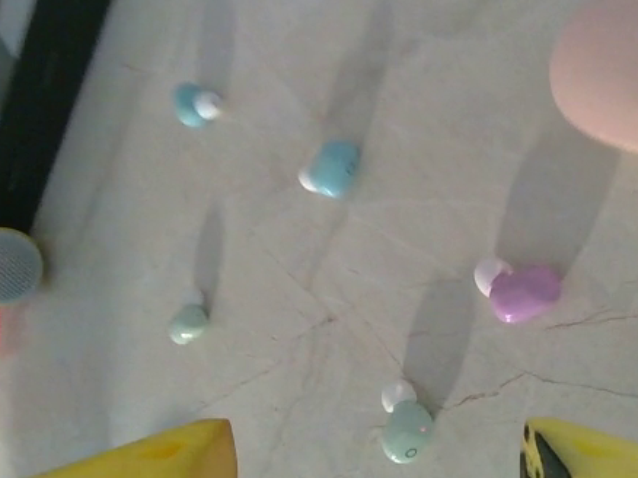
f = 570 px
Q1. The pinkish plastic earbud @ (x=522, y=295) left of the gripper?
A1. No.

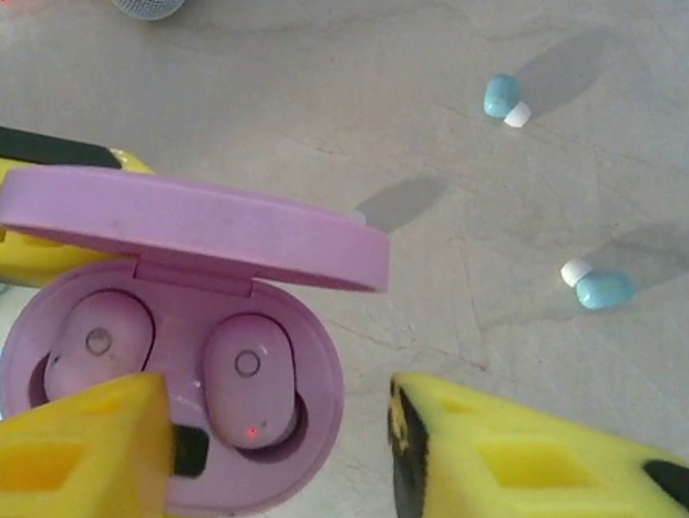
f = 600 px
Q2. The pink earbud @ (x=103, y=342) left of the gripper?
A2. Yes.

